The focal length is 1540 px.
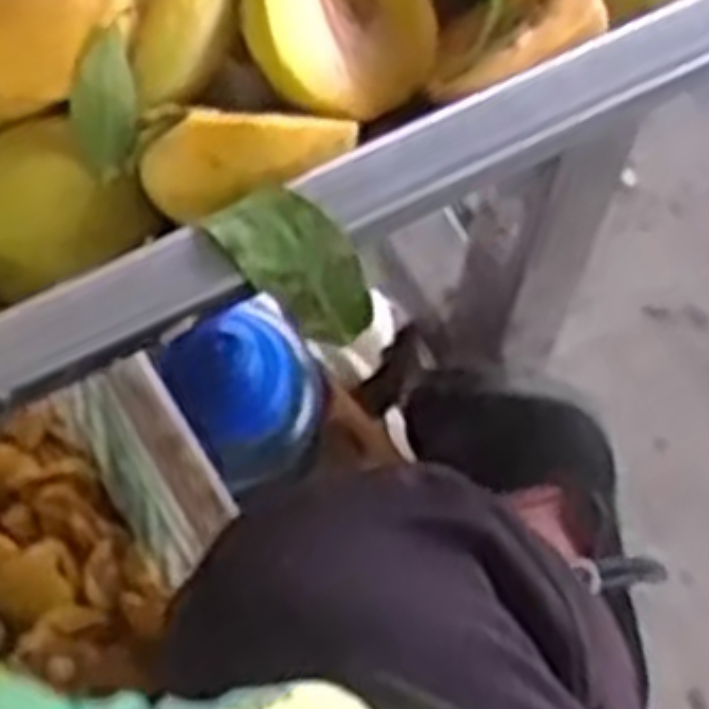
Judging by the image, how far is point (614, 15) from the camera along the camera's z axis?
0.492 metres

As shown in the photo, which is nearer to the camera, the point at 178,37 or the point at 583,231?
the point at 178,37

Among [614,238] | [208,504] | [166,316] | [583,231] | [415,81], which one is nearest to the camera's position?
[166,316]

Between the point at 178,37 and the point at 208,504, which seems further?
the point at 208,504

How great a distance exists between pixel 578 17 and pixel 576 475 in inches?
12.96

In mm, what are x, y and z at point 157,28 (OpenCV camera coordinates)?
(-57, -95, 444)

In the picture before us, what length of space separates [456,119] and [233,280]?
0.264 ft

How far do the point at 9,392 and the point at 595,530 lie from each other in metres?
0.421

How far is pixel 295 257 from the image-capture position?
1.361 feet

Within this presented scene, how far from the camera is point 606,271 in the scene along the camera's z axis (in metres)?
0.956

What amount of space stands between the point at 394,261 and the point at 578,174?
200 mm

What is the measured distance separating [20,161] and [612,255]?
57.7cm

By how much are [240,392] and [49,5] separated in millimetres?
269

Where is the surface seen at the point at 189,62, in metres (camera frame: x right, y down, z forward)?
(-0.048, -0.086, 0.447)

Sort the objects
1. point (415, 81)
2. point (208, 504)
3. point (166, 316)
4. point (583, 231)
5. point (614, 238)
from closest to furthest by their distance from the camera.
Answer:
point (166, 316) → point (415, 81) → point (208, 504) → point (583, 231) → point (614, 238)

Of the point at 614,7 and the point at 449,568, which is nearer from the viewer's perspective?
the point at 449,568

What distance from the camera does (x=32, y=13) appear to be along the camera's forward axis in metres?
0.426

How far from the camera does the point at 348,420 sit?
0.808 meters

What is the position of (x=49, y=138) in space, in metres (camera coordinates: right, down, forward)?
(-0.089, -0.063, 0.446)

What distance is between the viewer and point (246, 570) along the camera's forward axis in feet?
1.381

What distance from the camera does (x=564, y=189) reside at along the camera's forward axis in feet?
1.984

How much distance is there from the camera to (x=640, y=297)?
3.130 ft

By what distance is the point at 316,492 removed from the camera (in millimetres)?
439
